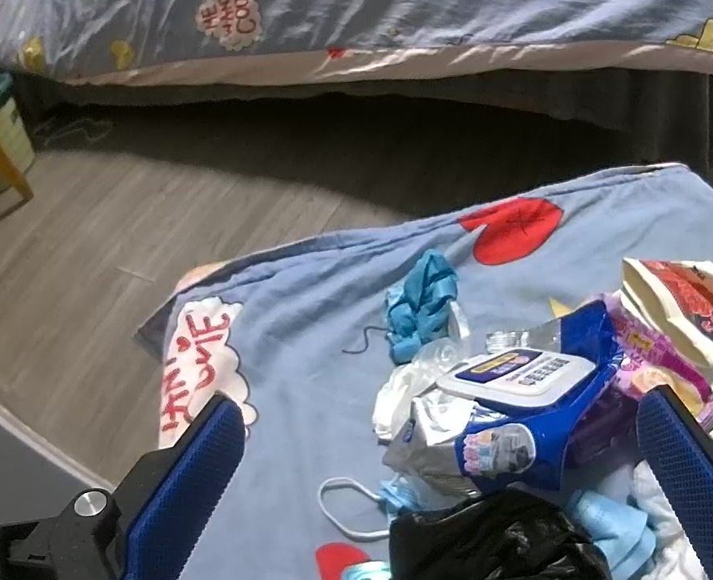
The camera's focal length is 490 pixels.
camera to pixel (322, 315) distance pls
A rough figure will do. 37 cm.
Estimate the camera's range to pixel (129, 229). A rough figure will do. 90 cm.
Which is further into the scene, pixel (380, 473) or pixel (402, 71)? Pixel (402, 71).
